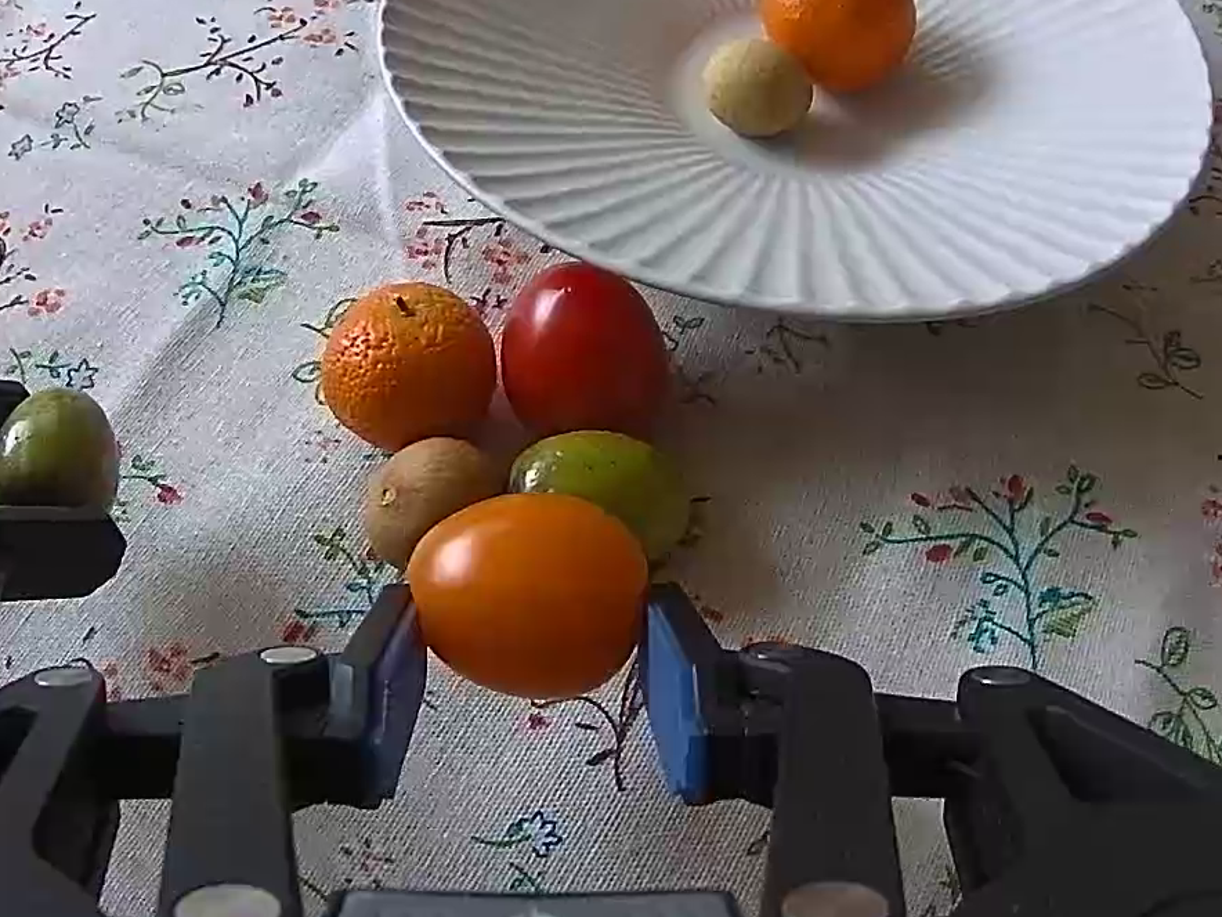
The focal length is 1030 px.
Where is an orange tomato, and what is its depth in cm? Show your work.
Location: (525, 588)
Edges: (526, 494), (526, 697)
Apparent size = 697 − 494 = 203 px
Real size ≈ 2.8 cm
Distance from the camera = focal length × real size ÷ apparent size = 1030 × 2.8 ÷ 203 = 14.2 cm
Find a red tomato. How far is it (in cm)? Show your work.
Location: (579, 345)
Edges: (500, 350), (665, 347)
Apparent size = √((665 − 500)² + (350 − 347)²) = 165 px
Real size ≈ 3.2 cm
Distance from the camera = focal length × real size ÷ apparent size = 1030 × 3.2 ÷ 165 = 20.0 cm
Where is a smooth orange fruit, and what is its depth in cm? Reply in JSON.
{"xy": [832, 7], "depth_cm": 23.9}
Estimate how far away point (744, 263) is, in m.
0.196
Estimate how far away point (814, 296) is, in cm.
18.0
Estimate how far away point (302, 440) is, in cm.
22.2
